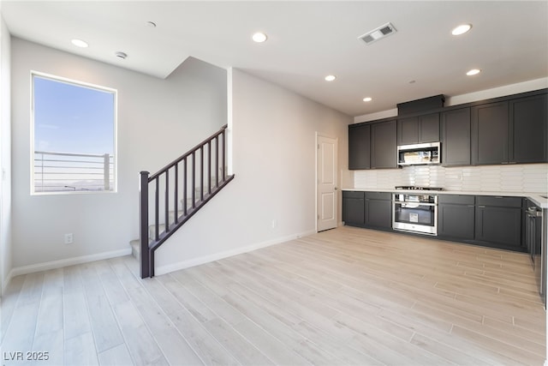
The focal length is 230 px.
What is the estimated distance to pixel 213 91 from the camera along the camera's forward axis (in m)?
4.45

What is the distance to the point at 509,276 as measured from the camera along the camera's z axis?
266cm

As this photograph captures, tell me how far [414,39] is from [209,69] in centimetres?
324

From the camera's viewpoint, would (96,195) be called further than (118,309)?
Yes

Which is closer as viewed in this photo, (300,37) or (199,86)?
(300,37)

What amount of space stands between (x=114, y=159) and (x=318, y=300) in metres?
3.38

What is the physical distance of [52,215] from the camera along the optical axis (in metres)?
2.93

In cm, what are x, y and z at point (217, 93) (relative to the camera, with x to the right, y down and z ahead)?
(-110, -172, 449)

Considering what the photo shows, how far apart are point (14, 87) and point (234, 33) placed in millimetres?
2624

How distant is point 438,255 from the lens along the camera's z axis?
3404mm

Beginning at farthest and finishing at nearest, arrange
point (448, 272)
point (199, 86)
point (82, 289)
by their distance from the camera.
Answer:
point (199, 86) → point (448, 272) → point (82, 289)

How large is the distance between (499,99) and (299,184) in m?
3.62

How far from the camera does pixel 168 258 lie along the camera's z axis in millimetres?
2828

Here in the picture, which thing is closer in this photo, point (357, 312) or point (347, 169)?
point (357, 312)

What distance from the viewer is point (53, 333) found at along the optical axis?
5.49 ft

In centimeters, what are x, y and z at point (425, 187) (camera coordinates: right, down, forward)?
(315, 9, 484)

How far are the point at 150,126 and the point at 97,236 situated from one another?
1778mm

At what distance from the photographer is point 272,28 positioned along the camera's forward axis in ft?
8.26

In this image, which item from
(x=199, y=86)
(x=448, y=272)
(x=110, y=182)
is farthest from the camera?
(x=199, y=86)

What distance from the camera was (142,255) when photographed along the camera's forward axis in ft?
8.60

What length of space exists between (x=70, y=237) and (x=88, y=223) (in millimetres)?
242

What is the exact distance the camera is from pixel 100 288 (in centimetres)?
238

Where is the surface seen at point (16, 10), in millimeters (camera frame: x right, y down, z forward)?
(-2483, -1661, 2238)
